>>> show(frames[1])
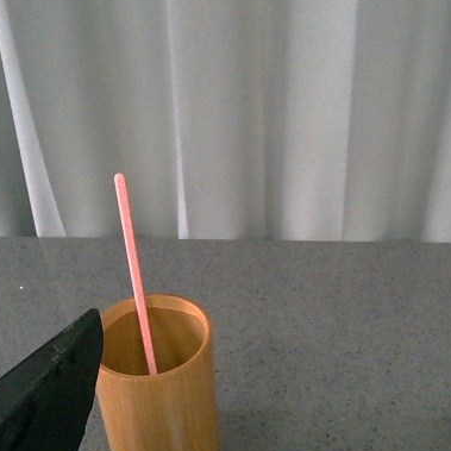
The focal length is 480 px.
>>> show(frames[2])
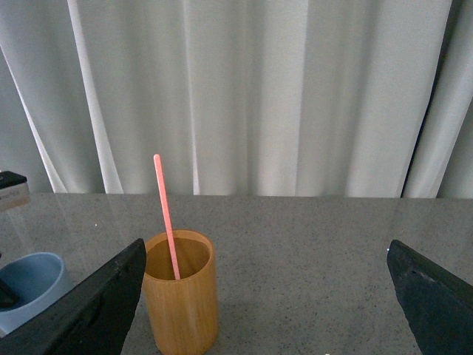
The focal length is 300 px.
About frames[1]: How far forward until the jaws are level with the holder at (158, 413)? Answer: 115 mm
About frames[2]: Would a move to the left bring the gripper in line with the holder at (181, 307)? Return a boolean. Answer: true
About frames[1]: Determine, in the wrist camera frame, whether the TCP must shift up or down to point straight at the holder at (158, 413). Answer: down
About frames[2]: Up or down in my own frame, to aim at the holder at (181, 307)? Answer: down
